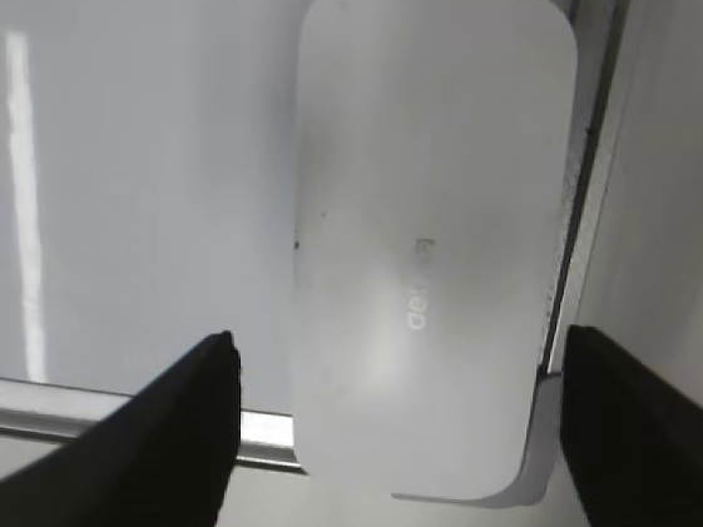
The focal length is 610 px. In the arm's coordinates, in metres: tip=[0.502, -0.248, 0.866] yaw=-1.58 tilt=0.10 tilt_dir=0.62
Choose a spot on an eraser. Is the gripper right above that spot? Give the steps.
Eraser: at (432, 227)
Going straight down, the gripper lands at: (404, 286)
Error right in the image: about 0.007 m
Error up in the image: about 0.016 m
Image right, in the arm's axes = (cos(yaw), sin(yaw)) = (cos(-1.58), sin(-1.58)) = (-0.009, -1.000)
Image up, in the arm's axes = (-sin(yaw), cos(yaw)) = (1.000, -0.009)
Move = error right * image right + error up * image up = 0.007 * (-0.009, -1.000) + 0.016 * (1.000, -0.009) = (0.016, -0.007) m
Goal = tip + move = (0.502, -0.248) + (0.016, -0.007) = (0.518, -0.255) m
Distance to move = sqrt(0.016^2 + (-0.007)^2) = 0.017 m
Lined up (within 0.02 m)? 0.017 < 0.02, so yes
